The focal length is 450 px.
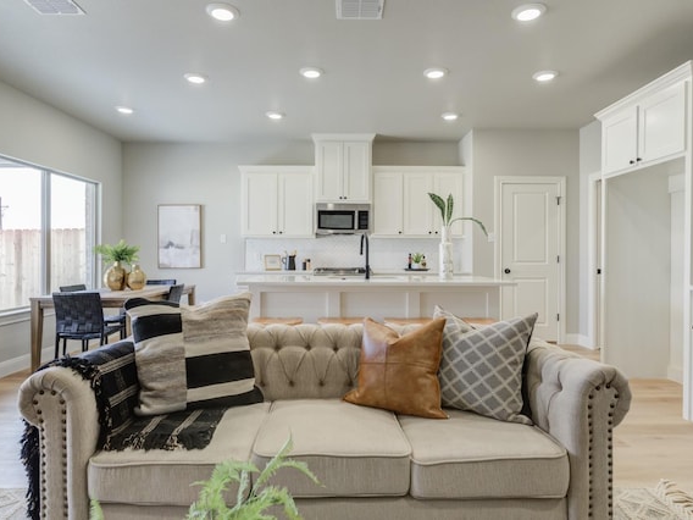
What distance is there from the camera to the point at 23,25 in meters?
3.02

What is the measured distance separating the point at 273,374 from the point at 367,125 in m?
3.93

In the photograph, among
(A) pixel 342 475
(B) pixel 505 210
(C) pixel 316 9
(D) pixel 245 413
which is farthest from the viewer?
(B) pixel 505 210

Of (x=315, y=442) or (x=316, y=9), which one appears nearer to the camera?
(x=315, y=442)

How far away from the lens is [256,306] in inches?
135

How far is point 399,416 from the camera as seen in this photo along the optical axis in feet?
6.13

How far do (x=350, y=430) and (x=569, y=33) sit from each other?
3.07m

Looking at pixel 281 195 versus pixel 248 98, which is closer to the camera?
pixel 248 98

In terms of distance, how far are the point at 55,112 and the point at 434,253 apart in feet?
15.7

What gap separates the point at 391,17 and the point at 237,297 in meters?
2.09

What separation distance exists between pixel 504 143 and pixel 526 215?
0.94 m

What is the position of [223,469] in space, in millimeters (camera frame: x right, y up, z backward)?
(-208, -355, -765)

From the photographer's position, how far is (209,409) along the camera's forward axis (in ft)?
6.08

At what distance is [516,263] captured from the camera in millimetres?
5623

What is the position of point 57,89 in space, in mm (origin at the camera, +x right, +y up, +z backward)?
(-2719, 1604, -4246)

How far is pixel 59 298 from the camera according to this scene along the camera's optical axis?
3.62 meters

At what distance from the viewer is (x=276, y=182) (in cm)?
597

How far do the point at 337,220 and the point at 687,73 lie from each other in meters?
3.77

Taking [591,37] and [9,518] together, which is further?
[591,37]

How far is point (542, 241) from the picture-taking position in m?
5.62

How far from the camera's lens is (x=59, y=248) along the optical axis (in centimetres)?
510

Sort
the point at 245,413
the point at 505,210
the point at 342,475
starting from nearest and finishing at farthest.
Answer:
the point at 342,475 → the point at 245,413 → the point at 505,210

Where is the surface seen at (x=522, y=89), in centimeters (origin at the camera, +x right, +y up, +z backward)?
(165, 159, -423)
